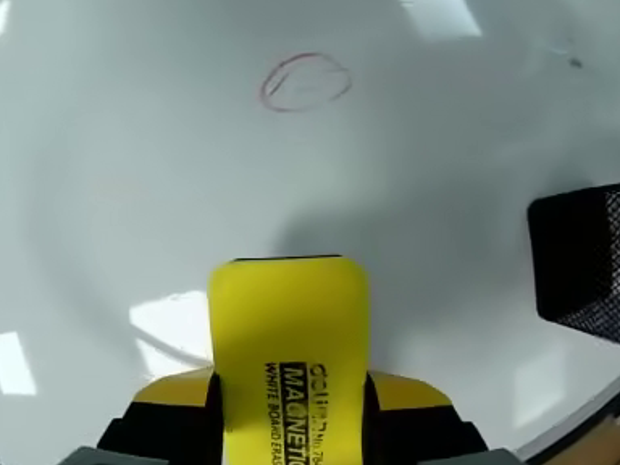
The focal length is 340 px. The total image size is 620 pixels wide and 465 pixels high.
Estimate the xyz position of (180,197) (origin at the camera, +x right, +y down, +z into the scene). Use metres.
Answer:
(-0.065, -0.017, 0.161)

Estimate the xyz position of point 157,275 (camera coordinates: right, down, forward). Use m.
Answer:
(-0.078, 0.022, 0.160)

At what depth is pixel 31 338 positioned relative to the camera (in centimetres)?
15.7

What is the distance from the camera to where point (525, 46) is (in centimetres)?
16.8

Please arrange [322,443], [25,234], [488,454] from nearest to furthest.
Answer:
[488,454], [322,443], [25,234]

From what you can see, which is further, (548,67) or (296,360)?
(548,67)

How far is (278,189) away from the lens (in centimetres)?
16.3

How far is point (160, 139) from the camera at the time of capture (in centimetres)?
16.2

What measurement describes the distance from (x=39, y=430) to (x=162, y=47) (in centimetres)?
27.5

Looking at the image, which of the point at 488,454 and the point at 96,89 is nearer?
the point at 488,454

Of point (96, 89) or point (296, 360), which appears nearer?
point (296, 360)

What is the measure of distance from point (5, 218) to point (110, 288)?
3.98 inches

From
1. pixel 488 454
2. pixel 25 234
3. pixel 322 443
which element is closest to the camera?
pixel 488 454

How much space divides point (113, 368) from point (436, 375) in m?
0.179

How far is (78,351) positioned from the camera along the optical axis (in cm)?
15.8

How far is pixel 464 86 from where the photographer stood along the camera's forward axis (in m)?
0.166

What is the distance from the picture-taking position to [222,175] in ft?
0.532

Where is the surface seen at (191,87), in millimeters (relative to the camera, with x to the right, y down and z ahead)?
(-63, -77, 162)

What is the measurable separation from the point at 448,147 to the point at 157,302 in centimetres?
17.1

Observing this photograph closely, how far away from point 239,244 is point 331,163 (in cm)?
5.9

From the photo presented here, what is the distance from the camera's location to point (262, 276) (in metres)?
0.096

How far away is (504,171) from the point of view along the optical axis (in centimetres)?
16.6

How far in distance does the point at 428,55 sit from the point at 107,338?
24.1 centimetres
